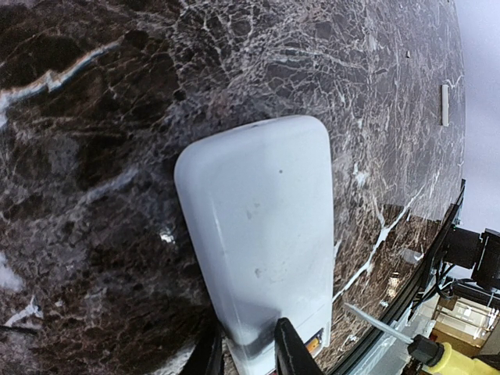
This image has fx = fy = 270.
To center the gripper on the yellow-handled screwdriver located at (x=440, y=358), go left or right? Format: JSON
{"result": "right"}
